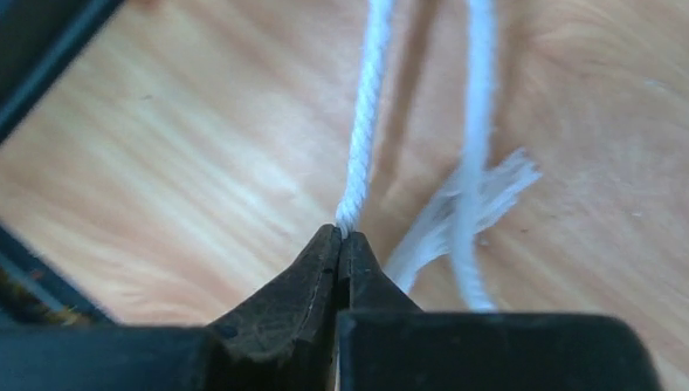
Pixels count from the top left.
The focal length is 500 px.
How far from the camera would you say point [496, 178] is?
Approx. 14.5 centimeters.
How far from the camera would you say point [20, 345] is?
Approx. 3.5 centimeters.
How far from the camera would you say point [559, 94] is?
Approx. 13.5 centimeters.
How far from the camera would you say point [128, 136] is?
Approx. 17.9 centimeters.
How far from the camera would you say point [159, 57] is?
Approx. 16.8 centimeters.
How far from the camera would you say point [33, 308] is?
Approx. 23.0 centimeters.
